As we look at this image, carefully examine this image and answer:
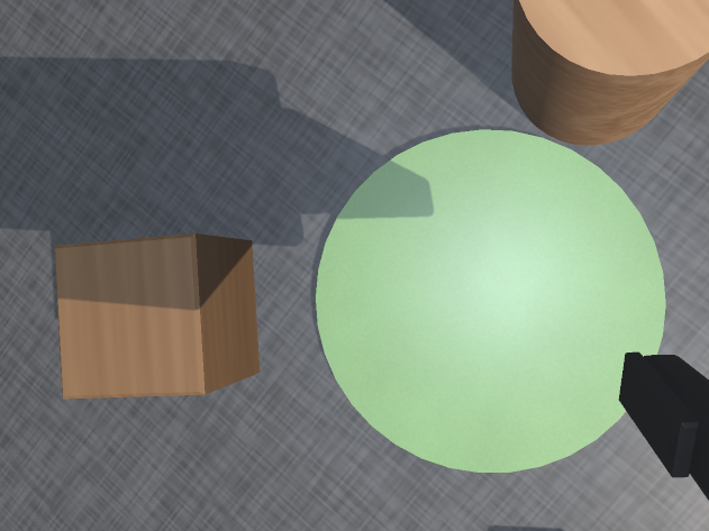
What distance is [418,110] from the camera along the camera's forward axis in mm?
194

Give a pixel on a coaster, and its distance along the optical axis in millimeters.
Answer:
(488, 300), 186 millimeters

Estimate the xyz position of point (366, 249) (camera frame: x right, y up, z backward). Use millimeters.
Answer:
(4, 4, -193)

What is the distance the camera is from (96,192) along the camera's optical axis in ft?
0.712

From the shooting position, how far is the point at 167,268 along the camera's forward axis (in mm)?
168

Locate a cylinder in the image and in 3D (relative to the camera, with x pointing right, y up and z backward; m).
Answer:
(605, 61), at (0.044, 0.036, -0.120)

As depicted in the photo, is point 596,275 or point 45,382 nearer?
point 596,275

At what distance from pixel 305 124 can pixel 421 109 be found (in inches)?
1.38

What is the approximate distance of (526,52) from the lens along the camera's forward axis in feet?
0.460

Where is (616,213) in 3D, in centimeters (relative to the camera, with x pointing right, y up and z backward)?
(6.9, 1.4, -17.9)

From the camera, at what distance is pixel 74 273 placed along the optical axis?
17.3 cm

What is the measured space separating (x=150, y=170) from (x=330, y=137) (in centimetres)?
5.9

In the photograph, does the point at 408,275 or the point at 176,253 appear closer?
the point at 176,253

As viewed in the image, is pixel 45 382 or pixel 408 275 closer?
pixel 408 275

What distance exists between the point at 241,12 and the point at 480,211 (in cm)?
9.5

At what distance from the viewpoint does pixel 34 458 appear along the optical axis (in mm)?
221

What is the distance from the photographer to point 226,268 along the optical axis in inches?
7.24

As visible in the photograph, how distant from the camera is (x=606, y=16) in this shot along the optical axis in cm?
12.0

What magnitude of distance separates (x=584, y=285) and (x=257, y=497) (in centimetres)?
11.4

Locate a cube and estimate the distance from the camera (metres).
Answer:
[155, 316], 0.168 metres
